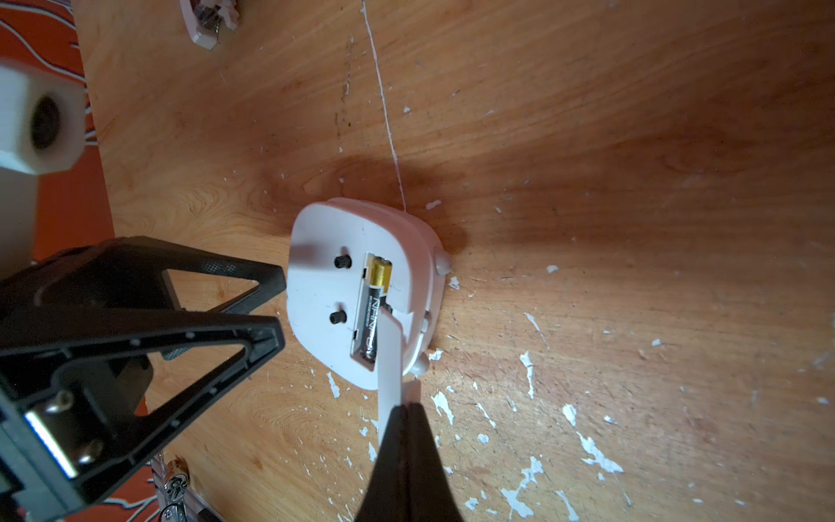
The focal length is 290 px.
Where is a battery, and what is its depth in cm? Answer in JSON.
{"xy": [378, 274], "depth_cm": 14.3}
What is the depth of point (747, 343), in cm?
10.7
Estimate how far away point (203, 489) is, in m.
0.419
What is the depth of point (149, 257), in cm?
13.6
